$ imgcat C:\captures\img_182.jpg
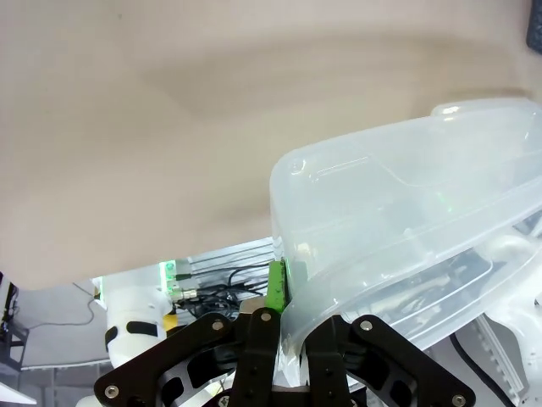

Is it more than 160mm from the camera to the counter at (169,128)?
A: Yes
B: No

A

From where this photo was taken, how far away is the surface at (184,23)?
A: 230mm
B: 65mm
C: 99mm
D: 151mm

A

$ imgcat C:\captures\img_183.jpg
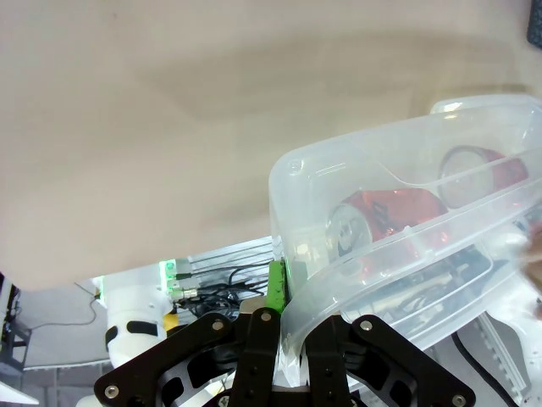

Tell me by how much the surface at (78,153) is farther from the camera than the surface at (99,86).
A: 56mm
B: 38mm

B

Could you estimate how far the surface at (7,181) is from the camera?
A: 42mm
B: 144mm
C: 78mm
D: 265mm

D

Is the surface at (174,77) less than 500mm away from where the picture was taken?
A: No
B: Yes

B

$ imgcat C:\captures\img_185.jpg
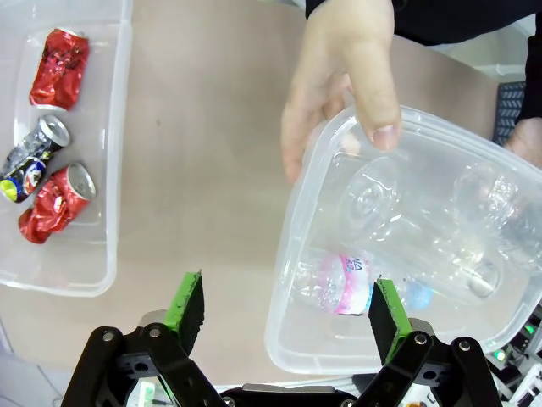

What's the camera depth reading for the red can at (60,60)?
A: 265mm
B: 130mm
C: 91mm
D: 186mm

A

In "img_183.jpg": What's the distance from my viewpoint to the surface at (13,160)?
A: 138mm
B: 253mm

B

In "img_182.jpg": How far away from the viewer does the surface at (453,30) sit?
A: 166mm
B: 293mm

B

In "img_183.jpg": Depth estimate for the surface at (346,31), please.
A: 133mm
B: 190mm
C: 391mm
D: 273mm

D

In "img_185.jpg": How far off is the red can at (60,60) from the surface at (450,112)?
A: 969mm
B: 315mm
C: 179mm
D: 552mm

D

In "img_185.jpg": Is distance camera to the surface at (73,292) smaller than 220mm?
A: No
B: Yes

A

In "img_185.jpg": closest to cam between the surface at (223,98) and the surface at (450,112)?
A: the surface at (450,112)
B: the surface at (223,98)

B

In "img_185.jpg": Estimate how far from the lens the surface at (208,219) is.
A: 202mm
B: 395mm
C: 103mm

B

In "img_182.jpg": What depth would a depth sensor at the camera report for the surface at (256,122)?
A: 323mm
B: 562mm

A

